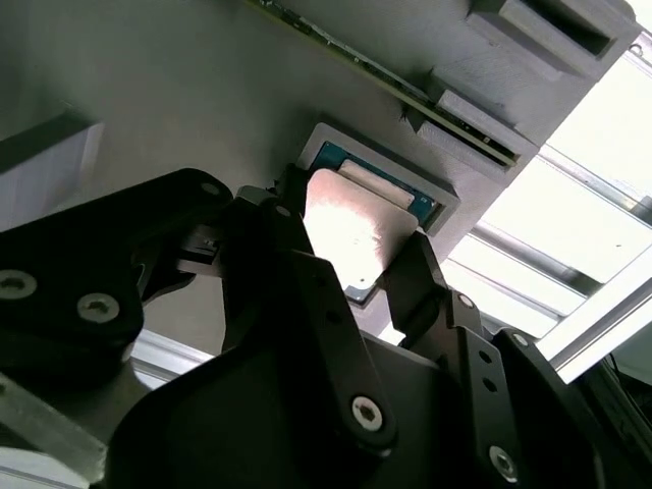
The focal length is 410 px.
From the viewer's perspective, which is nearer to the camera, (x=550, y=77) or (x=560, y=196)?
(x=550, y=77)

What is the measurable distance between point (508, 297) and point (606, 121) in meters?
0.084

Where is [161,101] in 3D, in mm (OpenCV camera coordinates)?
(-56, -49, 139)

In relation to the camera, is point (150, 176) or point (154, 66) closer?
point (154, 66)

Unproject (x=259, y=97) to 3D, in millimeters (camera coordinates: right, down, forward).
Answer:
(-22, -49, 137)

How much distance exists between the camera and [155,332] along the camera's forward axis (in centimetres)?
20.0

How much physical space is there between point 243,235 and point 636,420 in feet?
3.815

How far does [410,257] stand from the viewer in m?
0.145

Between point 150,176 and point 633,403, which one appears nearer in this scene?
point 150,176

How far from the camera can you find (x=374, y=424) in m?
0.061

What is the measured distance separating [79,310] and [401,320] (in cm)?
10.0

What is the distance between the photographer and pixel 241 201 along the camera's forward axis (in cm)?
11.4

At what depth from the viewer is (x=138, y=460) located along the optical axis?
49 mm

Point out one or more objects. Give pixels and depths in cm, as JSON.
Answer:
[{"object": "cpu", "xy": [359, 227], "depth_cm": 14.4}]

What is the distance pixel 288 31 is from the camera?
0.413 feet

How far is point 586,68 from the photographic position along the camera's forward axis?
4.22 inches

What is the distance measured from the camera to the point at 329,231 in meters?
0.144

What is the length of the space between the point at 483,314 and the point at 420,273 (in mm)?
77
